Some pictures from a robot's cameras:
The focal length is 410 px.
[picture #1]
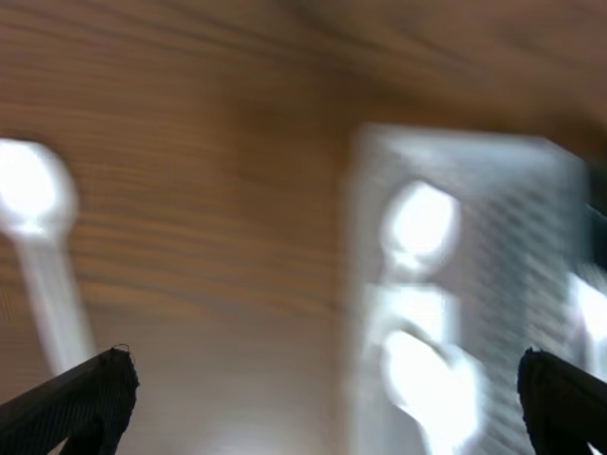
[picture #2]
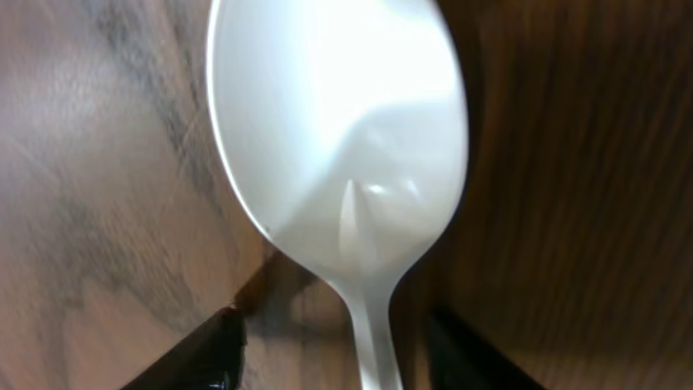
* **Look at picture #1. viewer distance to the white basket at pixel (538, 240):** 10.1 inches.
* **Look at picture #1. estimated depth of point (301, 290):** 12.0 inches.
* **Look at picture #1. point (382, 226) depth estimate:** 12.5 inches.
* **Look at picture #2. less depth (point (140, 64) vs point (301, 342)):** Point (140, 64).
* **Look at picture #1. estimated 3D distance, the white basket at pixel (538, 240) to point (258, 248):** 7.5 inches.
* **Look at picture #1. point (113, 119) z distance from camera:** 11.8 inches.
